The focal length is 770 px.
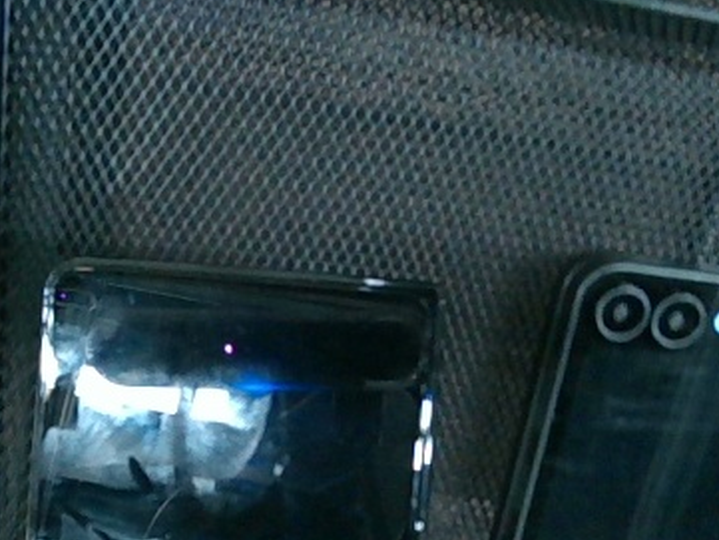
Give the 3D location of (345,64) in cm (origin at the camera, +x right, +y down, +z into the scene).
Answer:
(-0.6, -7.5, 29.5)

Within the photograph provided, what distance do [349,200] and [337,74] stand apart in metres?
0.046

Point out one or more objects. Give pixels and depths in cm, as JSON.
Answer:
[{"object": "long black slab phone", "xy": [228, 511], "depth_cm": 13.4}, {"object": "small squarish black folded phone", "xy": [686, 441], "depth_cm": 18.7}]

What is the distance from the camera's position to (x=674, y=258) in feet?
1.080

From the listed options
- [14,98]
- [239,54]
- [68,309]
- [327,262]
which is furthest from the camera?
[327,262]

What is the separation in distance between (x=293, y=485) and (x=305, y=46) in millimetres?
197

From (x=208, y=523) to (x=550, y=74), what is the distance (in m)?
0.231

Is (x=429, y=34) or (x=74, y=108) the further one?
(x=429, y=34)

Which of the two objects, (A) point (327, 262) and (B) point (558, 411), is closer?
(B) point (558, 411)

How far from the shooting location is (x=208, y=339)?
0.449 ft

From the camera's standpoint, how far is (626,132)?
1.035 ft

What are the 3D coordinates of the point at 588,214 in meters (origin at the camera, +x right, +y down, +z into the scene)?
(0.090, -0.021, 0.320)

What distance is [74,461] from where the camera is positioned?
0.434ft

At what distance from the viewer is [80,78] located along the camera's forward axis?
176 mm

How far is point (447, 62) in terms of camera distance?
11.82 inches

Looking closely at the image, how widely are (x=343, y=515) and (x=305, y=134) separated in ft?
0.619

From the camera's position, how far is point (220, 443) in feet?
0.442

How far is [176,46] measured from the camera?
11.19 inches
